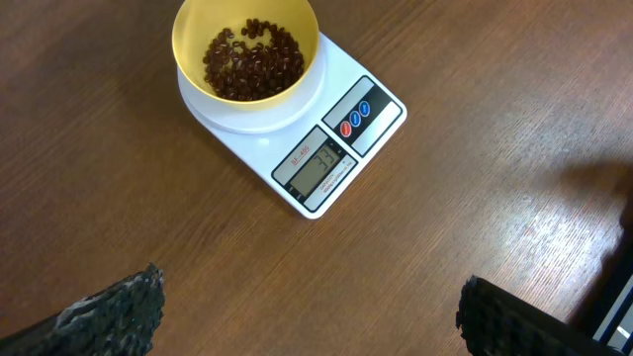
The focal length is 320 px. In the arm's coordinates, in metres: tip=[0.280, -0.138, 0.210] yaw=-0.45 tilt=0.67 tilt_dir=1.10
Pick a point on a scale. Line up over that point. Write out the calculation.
Scale: at (309, 141)
Going straight down, the gripper lands at: (311, 262)
Offset right in the image ≈ -0.004 m
Offset up in the image ≈ 0.115 m
Image right, in the arm's axes = (cos(yaw), sin(yaw)) = (cos(-0.45), sin(-0.45)) = (0.900, -0.435)
Image up, in the arm's axes = (-sin(yaw), cos(yaw)) = (0.435, 0.900)
Move = offset right * image right + offset up * image up = -0.004 * (0.900, -0.435) + 0.115 * (0.435, 0.900) = (0.046, 0.105) m
Target = tip + move = (0.280, -0.138) + (0.046, 0.105) = (0.326, -0.033) m
Length of the move = sqrt(0.046^2 + 0.105^2) = 0.115 m
Lined up before moving (within 0.02 m)? 0.115 >= 0.02, so no
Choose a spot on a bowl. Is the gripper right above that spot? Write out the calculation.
Bowl: at (205, 15)
Going straight down, the gripper lands at: (311, 262)
Offset right in the image ≈ -0.098 m
Offset up in the image ≈ 0.214 m
Image right, in the arm's axes = (cos(yaw), sin(yaw)) = (cos(-0.45), sin(-0.45)) = (0.900, -0.435)
Image up, in the arm's axes = (-sin(yaw), cos(yaw)) = (0.435, 0.900)
Move = offset right * image right + offset up * image up = -0.098 * (0.900, -0.435) + 0.214 * (0.435, 0.900) = (0.005, 0.235) m
Target = tip + move = (0.280, -0.138) + (0.005, 0.235) = (0.285, 0.097) m
Length of the move = sqrt(0.005^2 + 0.235^2) = 0.235 m
Lined up (within 0.02 m)? 0.235 >= 0.02, so no
